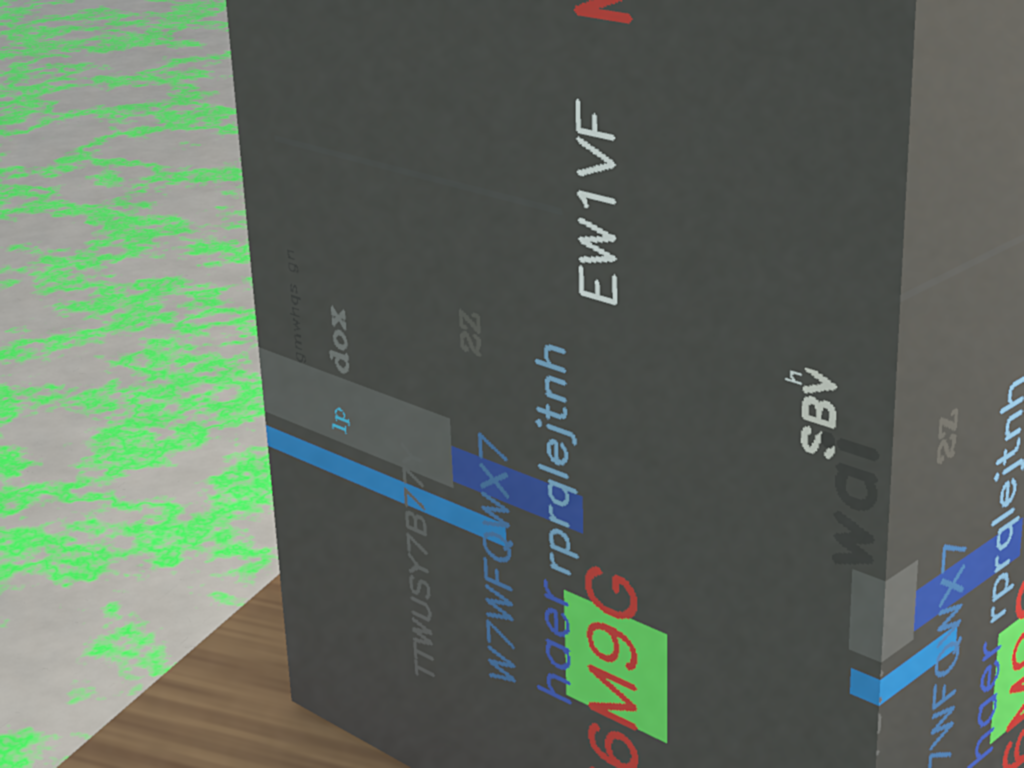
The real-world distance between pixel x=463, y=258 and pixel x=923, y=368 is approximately 3.9 in.
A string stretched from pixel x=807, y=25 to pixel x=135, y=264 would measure 95.9 in.
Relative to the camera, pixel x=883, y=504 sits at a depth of 12.0 in.
